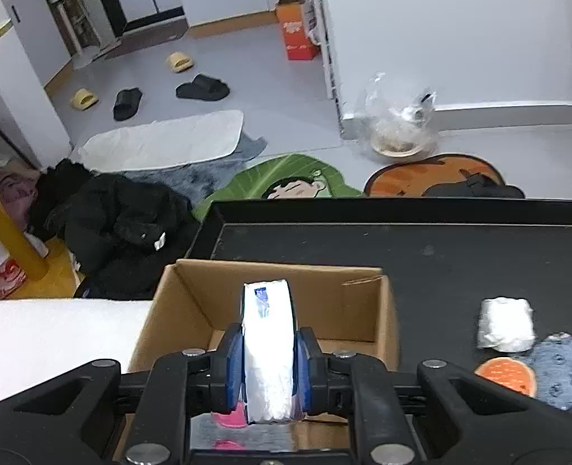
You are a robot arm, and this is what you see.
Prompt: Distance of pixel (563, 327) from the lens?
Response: 0.292 m

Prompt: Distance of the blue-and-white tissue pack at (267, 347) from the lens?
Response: 0.127 m

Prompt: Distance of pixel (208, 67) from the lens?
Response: 1.885 m

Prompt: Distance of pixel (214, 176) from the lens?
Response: 1.285 m

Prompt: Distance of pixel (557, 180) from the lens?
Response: 1.038 m

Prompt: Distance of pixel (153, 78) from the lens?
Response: 1.951 m

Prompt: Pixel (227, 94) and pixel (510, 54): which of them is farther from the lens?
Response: pixel (227, 94)

